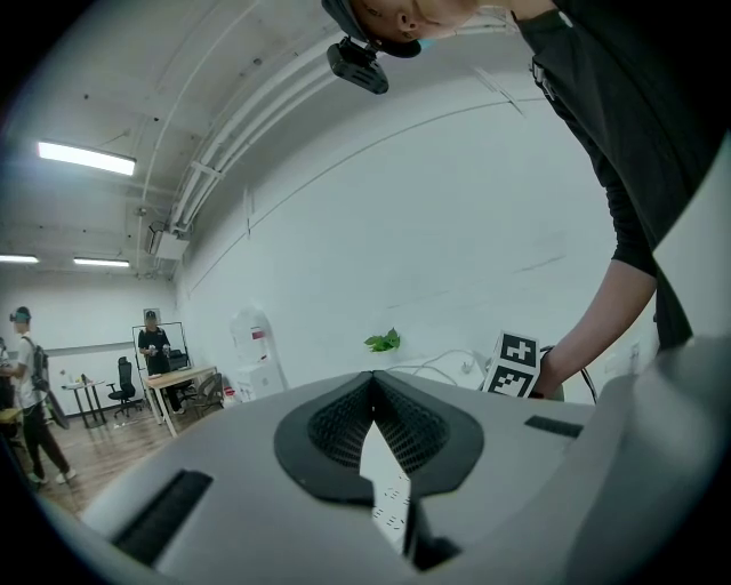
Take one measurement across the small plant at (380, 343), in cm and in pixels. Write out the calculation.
Actual size ≈ 17.0 cm
Edges: (370, 348), (399, 336)
Apparent size = sqrt((399 - 370)^2 + (348 - 336)^2) = 31 px
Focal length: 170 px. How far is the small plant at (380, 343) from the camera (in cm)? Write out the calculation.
Distance from the camera = focal length * actual size / apparent size = 170 * 17.0 / 31 = 93.2 cm
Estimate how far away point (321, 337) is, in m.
1.17
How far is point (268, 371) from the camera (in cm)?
125.3
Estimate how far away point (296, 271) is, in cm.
126.7
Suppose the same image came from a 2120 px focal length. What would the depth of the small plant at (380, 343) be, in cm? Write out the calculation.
Distance from the camera = focal length * actual size / apparent size = 2120 * 17.0 / 31 = 1162.6 cm
